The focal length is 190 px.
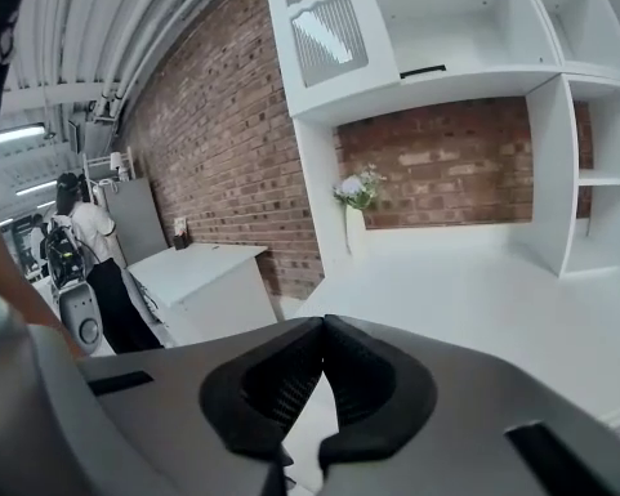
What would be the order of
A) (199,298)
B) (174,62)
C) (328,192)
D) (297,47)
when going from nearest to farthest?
(297,47) → (328,192) → (199,298) → (174,62)

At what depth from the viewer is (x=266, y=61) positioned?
670 mm

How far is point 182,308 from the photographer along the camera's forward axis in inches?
29.17

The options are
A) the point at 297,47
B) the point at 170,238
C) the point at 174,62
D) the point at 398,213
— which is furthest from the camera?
the point at 170,238

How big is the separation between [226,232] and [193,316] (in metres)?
0.665

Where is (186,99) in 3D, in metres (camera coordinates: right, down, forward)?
(-0.909, -1.002, 1.024)

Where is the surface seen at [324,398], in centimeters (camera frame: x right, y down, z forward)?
(1.9, 25.4, 29.2)

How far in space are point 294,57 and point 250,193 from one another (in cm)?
76.5

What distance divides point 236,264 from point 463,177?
1051mm

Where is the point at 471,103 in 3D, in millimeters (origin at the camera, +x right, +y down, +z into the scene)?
(529, -461, 407)

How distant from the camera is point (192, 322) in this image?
2.570 ft

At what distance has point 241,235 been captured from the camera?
122.9 centimetres

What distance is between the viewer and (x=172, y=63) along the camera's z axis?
0.969 m

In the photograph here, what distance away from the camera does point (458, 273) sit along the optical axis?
0.457m

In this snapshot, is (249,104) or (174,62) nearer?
(249,104)

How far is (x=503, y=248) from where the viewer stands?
46.6 centimetres

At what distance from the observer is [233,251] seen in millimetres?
1158

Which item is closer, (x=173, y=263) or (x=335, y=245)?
(x=335, y=245)

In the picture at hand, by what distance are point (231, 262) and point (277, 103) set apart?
0.816 m

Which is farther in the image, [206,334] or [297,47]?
[206,334]

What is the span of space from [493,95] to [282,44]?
2.093 ft

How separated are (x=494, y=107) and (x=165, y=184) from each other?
7.548 ft

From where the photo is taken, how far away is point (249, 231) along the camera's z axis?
1.175 m
